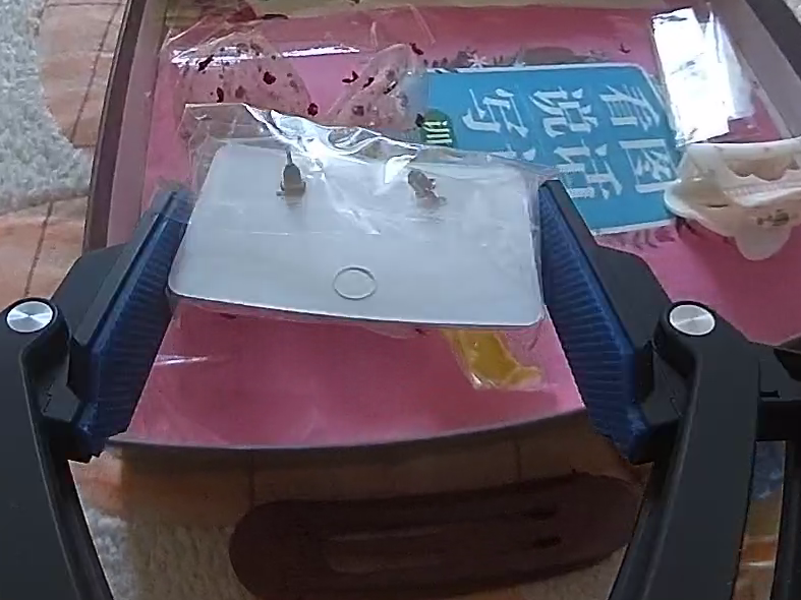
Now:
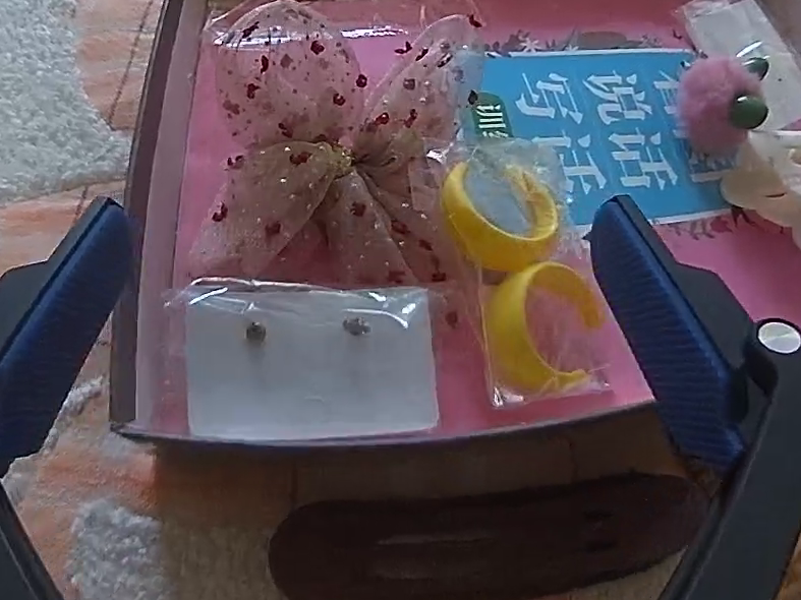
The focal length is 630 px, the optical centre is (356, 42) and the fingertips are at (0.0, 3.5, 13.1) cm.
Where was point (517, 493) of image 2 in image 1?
[466, 493]
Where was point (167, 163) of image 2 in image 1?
[126, 179]
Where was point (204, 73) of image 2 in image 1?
[161, 91]
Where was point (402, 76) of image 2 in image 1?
[351, 103]
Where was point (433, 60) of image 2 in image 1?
[379, 87]
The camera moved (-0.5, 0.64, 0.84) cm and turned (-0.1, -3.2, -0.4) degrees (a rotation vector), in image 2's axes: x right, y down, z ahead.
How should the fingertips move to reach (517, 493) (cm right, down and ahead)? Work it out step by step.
Same point in image 1: (466, 493)
Lens distortion: too large to triangulate
Estimated depth ≈ 13.0 cm
Right of the camera ≈ 4.2 cm
Down from the camera ≈ 11.9 cm
From the fingertips = (right, down, depth) − fingertips = (4.2, 11.9, 13.0) − (0.0, 3.5, 13.1) = (4.2, 8.4, -0.1) cm
Would the fingertips close on that exact spot? no
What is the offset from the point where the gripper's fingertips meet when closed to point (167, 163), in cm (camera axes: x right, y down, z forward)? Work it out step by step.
Same point in image 1: (126, 179)
Lens distortion: too large to triangulate
Estimated depth ≈ 18.4 cm
Right of the camera ≈ -5.8 cm
Down from the camera ≈ 3.7 cm
From the fingertips = (right, down, depth) − fingertips = (-5.8, 3.7, 18.4) − (0.0, 3.5, 13.1) = (-5.8, 0.2, 5.3) cm
Would the fingertips close on that exact spot? no
